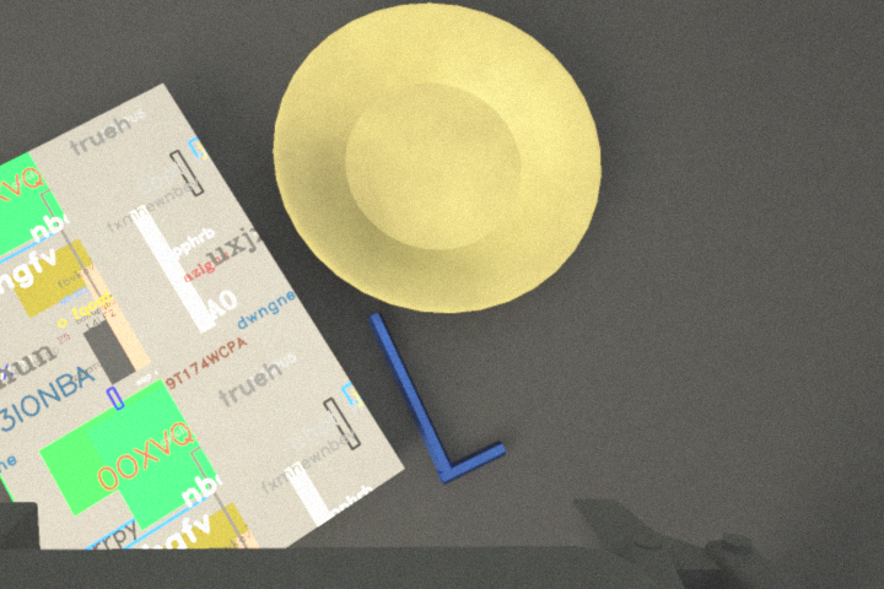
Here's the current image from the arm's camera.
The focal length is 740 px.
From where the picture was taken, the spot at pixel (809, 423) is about 0.358 m away.
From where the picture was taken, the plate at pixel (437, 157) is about 0.368 m away.
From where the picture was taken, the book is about 0.317 m away.
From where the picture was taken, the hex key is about 0.336 m away.
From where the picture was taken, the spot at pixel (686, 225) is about 0.376 m away.
